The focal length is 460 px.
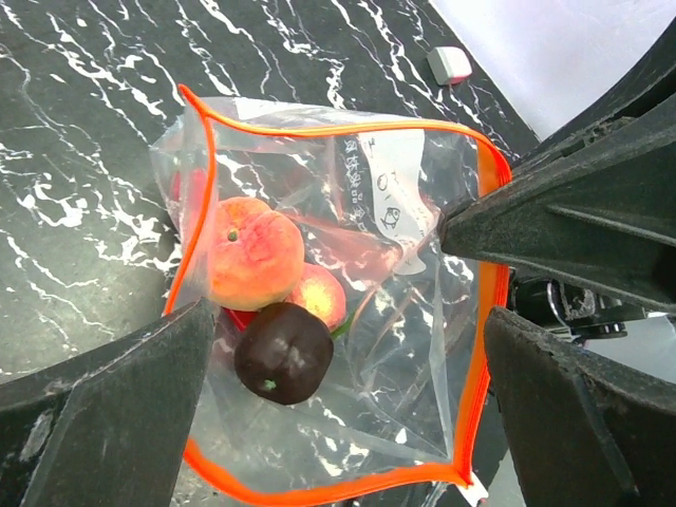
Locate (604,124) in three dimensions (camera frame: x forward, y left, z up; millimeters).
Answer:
(141, -84, 41)

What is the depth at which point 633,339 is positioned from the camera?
24.91 inches

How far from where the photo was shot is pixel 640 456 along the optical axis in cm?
6.5

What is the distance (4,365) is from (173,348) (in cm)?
26.3

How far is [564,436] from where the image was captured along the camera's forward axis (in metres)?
0.089

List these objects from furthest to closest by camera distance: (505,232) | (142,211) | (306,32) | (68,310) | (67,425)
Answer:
(306,32) > (142,211) > (68,310) > (505,232) > (67,425)

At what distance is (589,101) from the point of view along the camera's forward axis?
0.612m

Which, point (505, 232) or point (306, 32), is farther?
point (306, 32)

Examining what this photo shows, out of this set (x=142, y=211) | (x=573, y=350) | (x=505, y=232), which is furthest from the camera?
(x=142, y=211)

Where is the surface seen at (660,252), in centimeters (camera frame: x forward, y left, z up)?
(14.5, -10.6, 0.0)

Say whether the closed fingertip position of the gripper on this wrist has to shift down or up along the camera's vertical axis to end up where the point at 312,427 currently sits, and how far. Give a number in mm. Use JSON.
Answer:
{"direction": "down", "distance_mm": 129}

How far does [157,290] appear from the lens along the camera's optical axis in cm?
36.3

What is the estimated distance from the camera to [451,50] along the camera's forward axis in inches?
22.60

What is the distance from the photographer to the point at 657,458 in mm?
61

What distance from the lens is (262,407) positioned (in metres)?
0.375

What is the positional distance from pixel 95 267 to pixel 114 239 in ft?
0.085

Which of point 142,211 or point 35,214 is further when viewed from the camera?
point 142,211

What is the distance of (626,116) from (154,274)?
13.06 inches

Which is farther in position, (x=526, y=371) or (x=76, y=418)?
(x=526, y=371)

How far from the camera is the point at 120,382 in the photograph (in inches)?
3.70

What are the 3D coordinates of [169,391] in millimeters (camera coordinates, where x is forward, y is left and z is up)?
(118, 43, -35)

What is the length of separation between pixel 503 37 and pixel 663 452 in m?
0.682

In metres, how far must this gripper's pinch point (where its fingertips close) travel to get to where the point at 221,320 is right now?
0.231

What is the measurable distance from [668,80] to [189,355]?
0.163m

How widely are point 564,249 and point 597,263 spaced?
0.043 ft

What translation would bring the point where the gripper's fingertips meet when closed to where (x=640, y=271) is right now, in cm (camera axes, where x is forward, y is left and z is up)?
(0.1, -10.0, 1.4)

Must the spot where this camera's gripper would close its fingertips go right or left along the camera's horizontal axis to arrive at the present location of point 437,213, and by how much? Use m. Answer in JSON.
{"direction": "right", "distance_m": 0.032}
